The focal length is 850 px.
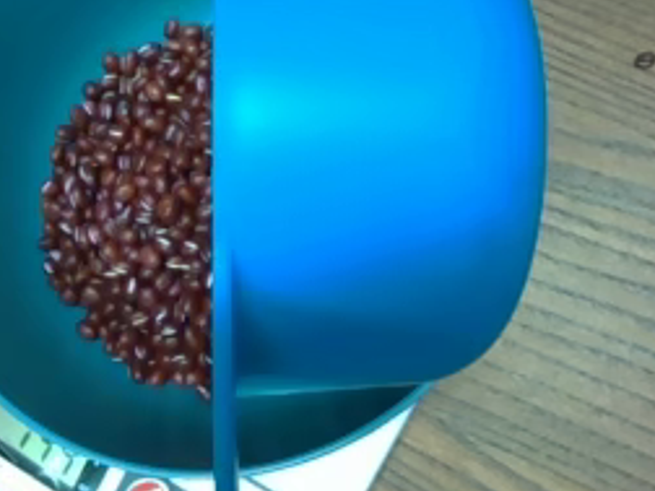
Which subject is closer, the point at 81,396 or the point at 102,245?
the point at 81,396

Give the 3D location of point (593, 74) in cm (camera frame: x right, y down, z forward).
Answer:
(9.5, -6.2, 31.4)

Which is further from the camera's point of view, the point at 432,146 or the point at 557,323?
the point at 557,323

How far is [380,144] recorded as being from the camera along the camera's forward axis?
96mm

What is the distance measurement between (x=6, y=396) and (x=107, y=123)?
0.336ft

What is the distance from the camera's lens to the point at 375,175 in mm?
96

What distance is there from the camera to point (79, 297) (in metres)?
0.27

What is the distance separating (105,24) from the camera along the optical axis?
27.2 cm

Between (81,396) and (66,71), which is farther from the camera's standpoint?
(66,71)

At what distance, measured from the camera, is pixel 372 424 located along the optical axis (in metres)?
0.20

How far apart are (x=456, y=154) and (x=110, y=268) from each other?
0.18m

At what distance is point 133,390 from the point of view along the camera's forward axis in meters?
0.25

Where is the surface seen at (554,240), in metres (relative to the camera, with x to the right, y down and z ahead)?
(0.079, -0.002, 0.305)

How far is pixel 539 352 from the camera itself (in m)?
0.30

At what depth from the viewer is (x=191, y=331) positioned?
254 mm

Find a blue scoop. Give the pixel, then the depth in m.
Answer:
(380, 131), 0.096 m

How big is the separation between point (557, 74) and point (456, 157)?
23.3 cm

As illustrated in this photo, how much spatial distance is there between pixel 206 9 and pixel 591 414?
0.19 metres
